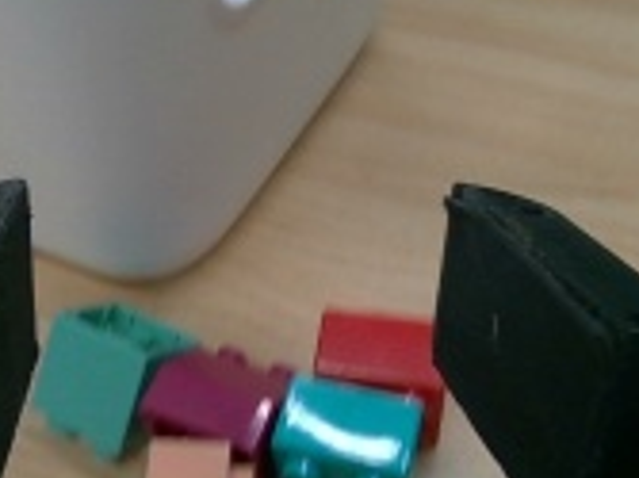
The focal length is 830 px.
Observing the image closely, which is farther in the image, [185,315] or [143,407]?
[185,315]

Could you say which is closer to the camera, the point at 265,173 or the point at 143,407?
the point at 143,407

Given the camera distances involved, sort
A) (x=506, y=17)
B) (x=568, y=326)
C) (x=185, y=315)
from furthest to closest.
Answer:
(x=506, y=17), (x=185, y=315), (x=568, y=326)

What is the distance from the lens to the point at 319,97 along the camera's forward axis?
0.947 ft

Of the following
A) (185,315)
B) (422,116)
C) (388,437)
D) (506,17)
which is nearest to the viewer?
(388,437)

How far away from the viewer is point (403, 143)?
0.981ft

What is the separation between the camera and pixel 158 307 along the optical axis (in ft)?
0.847

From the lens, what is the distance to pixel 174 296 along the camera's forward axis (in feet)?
0.855

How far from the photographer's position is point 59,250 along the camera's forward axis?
25.1 cm

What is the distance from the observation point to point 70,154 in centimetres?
20.6

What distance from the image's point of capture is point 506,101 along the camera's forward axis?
0.310 m

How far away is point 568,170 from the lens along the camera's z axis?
28.8 centimetres

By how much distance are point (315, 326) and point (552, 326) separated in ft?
0.561

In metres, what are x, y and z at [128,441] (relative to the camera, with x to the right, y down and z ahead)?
(-0.051, 0.054, 0.216)

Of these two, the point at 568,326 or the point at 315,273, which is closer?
the point at 568,326

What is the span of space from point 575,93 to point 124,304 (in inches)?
6.86

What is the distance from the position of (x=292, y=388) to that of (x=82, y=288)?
0.313 ft

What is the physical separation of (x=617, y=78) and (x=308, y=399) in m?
0.183

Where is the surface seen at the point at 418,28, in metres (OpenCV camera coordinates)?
(0.038, -0.083, 0.339)

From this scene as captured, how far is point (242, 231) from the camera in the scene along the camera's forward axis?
276 millimetres

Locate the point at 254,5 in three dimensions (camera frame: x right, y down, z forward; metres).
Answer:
(-0.017, -0.061, 0.216)

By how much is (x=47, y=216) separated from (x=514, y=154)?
15.6cm
